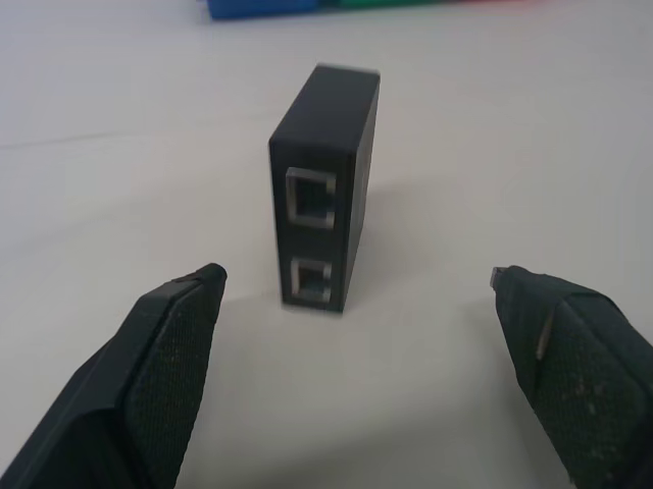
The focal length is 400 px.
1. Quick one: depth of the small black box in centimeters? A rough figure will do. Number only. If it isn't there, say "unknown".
9
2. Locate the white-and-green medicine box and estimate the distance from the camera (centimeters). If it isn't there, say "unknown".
unknown
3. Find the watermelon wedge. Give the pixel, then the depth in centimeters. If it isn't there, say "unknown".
unknown
